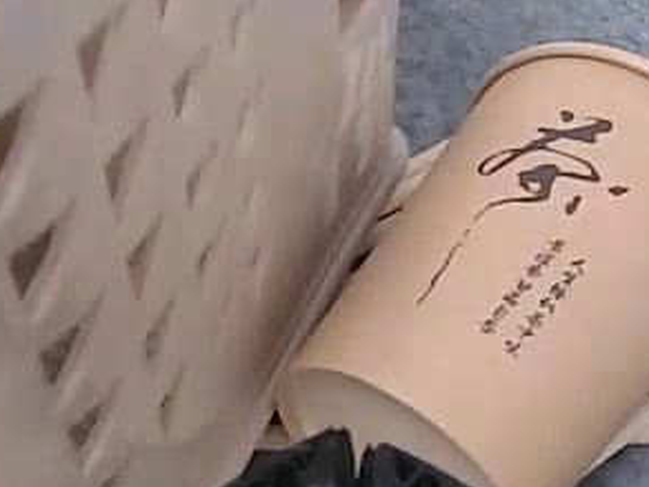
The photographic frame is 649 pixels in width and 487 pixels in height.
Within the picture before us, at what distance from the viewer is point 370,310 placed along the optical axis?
0.175 meters

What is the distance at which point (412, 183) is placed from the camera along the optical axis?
252 millimetres

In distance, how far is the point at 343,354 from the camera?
170mm

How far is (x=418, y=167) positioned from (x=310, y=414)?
0.302 feet

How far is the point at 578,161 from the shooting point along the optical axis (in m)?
0.179

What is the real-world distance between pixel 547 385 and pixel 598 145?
0.046 m

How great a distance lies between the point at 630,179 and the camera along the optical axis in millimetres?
178

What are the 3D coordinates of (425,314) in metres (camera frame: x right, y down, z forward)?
(0.017, 0.012, 0.168)

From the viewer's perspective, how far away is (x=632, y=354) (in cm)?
17.4

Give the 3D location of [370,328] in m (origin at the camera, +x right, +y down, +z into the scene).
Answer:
(0.008, 0.014, 0.172)

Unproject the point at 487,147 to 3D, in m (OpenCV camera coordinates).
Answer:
(0.031, -0.018, 0.189)

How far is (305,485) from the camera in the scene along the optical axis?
114mm

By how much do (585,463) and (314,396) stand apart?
49 millimetres

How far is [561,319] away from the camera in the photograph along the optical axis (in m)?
0.168

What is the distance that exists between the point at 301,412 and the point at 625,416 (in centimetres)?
6.0

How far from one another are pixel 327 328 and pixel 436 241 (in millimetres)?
25

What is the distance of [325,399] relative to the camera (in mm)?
177

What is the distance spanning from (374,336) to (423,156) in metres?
0.100
